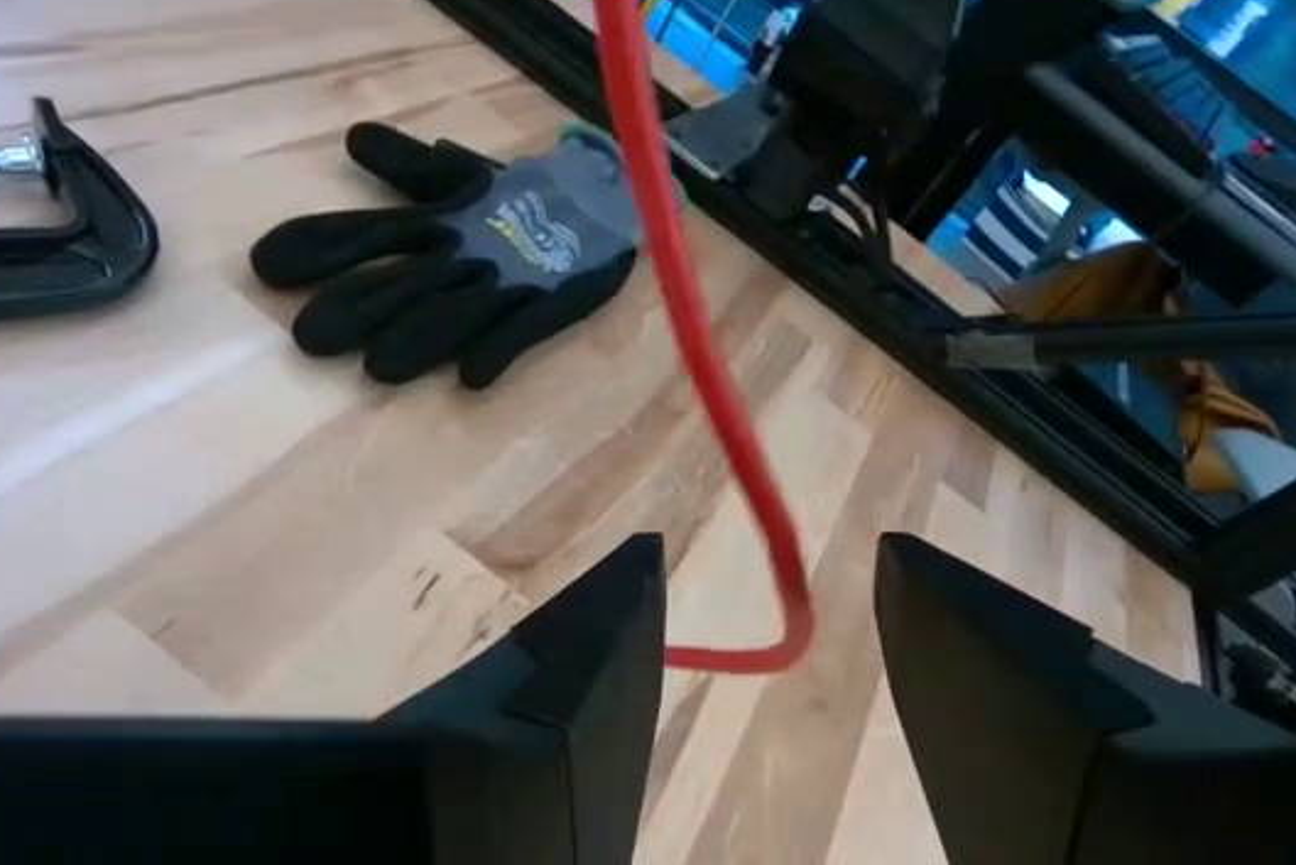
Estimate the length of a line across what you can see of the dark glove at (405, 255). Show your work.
Real span ≈ 17.2 cm
Endpoints: (253, 250), (633, 263)
Span in pixels = √((633 - 253)² + (263 - 250)²) = 380 px
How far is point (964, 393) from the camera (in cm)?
48.8
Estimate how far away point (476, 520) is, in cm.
28.1
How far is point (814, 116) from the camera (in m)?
0.458
